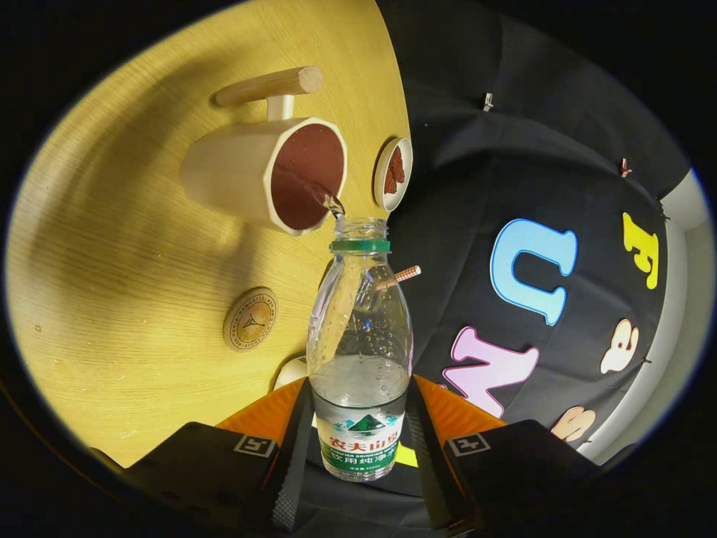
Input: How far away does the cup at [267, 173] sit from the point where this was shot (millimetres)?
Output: approximately 100mm
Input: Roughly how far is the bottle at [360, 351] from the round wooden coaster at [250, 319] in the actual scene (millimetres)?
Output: approximately 205mm
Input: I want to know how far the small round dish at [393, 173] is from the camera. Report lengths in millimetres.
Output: approximately 572mm
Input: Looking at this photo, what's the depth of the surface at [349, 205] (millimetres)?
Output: approximately 459mm
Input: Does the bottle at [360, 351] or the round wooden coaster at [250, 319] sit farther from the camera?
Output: the round wooden coaster
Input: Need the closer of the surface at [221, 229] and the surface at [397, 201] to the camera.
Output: the surface at [221, 229]
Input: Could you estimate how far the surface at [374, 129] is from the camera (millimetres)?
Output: approximately 416mm
